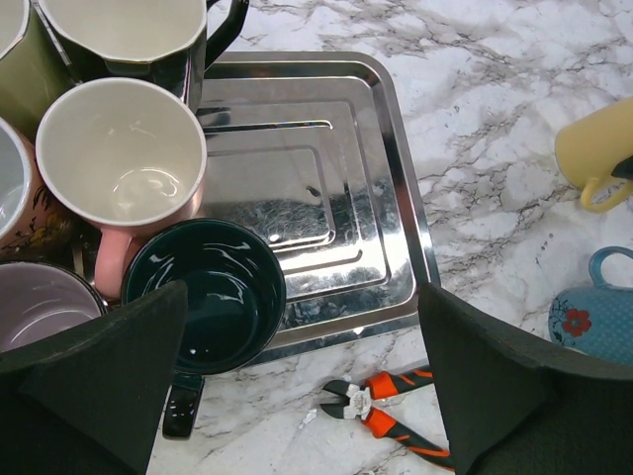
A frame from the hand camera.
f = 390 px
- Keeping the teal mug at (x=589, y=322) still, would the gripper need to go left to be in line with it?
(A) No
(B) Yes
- (A) No
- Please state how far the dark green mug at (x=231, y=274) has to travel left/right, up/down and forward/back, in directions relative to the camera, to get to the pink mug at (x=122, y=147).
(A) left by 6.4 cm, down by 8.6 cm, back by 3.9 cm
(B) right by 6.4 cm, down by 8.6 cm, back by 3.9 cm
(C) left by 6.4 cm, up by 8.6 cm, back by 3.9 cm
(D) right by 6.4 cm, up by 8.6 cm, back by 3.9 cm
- (C) left by 6.4 cm, up by 8.6 cm, back by 3.9 cm
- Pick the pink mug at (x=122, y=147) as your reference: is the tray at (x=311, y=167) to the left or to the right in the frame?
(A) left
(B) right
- (B) right
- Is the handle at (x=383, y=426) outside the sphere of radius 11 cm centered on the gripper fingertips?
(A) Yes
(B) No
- (A) Yes
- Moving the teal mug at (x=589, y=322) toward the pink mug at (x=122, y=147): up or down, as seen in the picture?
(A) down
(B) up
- (B) up
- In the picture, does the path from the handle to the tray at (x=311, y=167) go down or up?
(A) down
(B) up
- (B) up
